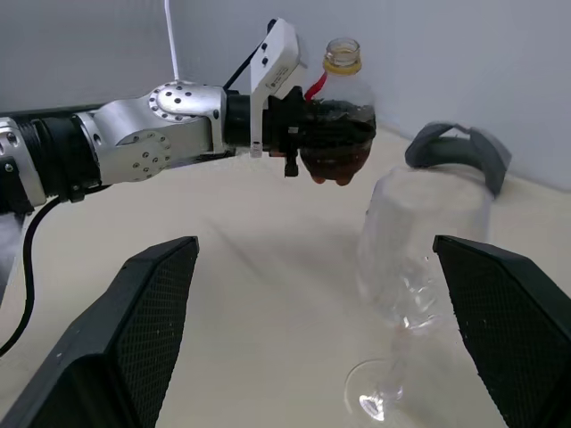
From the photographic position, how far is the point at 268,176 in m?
0.61

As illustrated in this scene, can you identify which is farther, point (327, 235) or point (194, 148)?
point (327, 235)

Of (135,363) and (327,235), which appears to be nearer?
(135,363)

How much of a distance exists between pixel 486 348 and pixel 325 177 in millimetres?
277

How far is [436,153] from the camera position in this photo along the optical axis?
63.4 centimetres

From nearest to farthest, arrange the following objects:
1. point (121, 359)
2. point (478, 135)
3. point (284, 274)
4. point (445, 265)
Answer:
1. point (121, 359)
2. point (445, 265)
3. point (284, 274)
4. point (478, 135)

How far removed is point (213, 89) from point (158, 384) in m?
0.28

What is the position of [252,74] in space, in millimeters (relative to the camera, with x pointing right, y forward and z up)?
(-23, 272, 108)

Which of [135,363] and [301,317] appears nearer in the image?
[135,363]

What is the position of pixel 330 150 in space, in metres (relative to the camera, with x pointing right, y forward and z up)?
(0.045, 0.322, 0.058)

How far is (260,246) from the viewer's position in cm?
43.9

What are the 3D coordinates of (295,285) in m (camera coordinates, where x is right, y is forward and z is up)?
(0.015, 0.379, -0.078)

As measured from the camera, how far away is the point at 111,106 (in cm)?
28.0

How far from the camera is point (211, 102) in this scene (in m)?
0.30

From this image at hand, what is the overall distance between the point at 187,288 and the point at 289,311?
268 mm

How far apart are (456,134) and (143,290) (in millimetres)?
668

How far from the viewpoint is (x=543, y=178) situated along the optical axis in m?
0.59

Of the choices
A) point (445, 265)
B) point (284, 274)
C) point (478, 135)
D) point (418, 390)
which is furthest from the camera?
point (478, 135)

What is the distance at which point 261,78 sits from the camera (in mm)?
261

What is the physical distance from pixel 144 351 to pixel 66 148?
0.25 meters

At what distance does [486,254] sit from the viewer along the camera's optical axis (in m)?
0.08

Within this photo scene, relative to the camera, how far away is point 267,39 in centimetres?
26.7

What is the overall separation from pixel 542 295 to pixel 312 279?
327 mm
